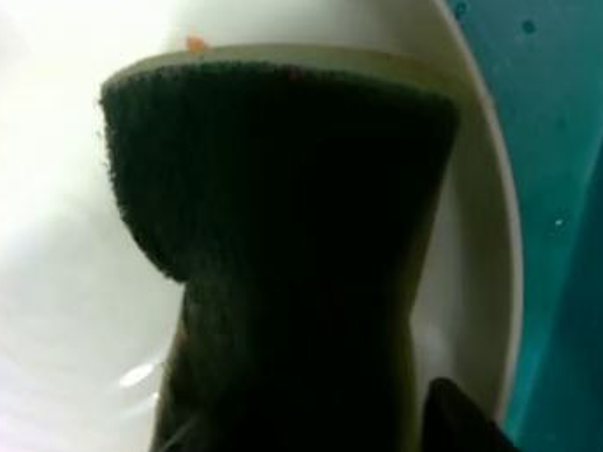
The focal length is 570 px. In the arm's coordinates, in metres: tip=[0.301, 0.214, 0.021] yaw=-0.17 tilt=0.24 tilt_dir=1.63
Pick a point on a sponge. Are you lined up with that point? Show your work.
Sponge: at (283, 185)
Spot straight below the gripper: (346, 341)
Error right in the picture ≈ -0.008 m
Error up in the picture ≈ 0.037 m
Picture right, in the arm's axes = (cos(yaw), sin(yaw)) = (cos(-0.17), sin(-0.17)) = (0.986, -0.169)
Picture up, in the arm's axes = (-sin(yaw), cos(yaw)) = (0.169, 0.986)
Move = error right × picture right + error up × picture up = -0.008 × (0.986, -0.169) + 0.037 × (0.169, 0.986) = (-0.002, 0.038) m
Target = tip + move = (0.301, 0.214) + (-0.002, 0.038) = (0.299, 0.252) m
Distance to move = √((-0.002)² + 0.038²) = 0.038 m
Lined up (within 0.02 m)? 0.038 ≥ 0.02, so no
